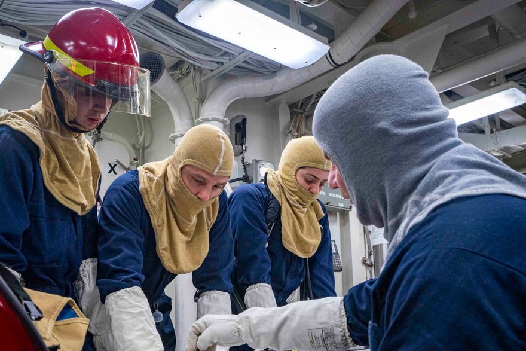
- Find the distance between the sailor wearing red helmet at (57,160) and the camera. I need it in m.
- 1.752 meters
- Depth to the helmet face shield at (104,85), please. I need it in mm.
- 1734 millimeters
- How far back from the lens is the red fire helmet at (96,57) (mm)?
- 1766 millimeters
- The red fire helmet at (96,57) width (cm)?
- 21.4 centimeters
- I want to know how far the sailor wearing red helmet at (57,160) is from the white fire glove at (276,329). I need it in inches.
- 26.9 inches
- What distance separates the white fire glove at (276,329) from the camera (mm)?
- 1590 millimeters
